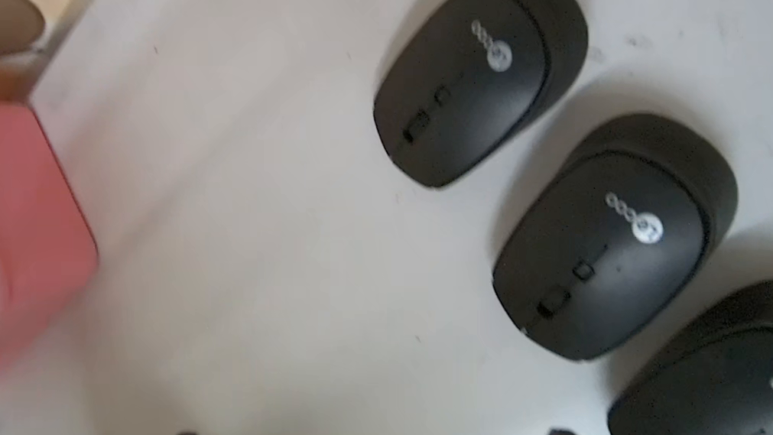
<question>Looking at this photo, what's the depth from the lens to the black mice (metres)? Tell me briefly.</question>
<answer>Estimated at 0.18 meters.</answer>
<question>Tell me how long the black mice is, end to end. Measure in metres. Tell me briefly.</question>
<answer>0.09 meters end to end.</answer>
